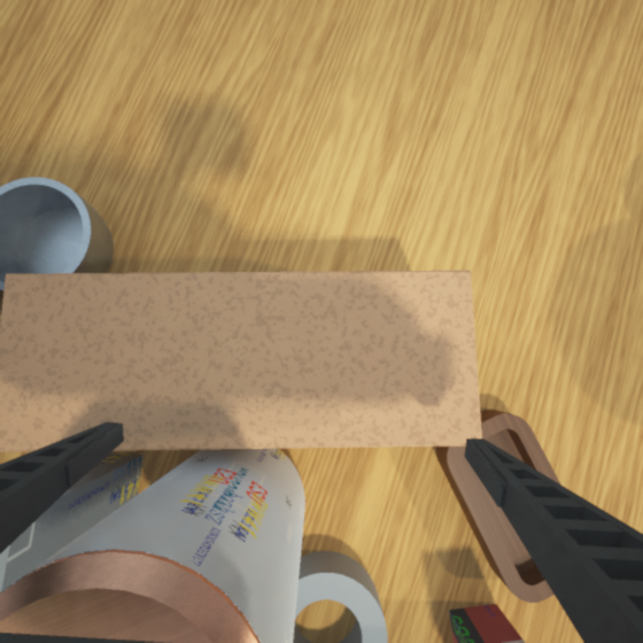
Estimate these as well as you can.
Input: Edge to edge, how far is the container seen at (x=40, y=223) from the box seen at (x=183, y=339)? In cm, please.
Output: 0.8 cm
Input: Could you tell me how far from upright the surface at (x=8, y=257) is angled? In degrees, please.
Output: 10°
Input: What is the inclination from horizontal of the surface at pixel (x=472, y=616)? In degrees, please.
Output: 90°
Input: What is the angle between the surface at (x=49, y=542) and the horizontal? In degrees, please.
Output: 90°
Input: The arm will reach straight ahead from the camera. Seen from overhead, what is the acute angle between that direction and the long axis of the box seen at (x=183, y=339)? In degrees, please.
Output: 85°
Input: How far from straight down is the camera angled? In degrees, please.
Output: 7°
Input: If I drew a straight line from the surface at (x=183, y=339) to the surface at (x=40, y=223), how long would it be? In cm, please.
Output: 13.6 cm
